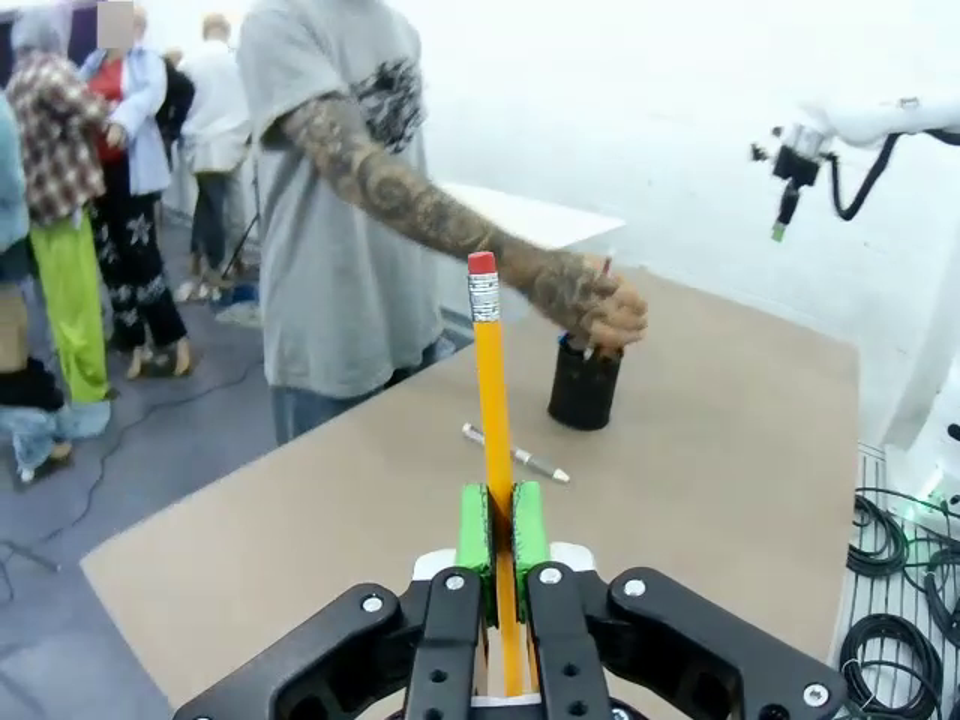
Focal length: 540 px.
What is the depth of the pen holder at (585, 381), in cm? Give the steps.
True span ≈ 7.5 cm
Edge pixels: (553, 380), (614, 392)
Span in the image = √((614 - 553)² + (392 - 380)²) = 62 px
Distance from the camera = focal length × true span / span in the image = 540 × 7.5 / 62 = 65.3 cm
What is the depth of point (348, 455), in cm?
58.0
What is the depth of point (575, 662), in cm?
7.9
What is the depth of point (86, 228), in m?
1.642
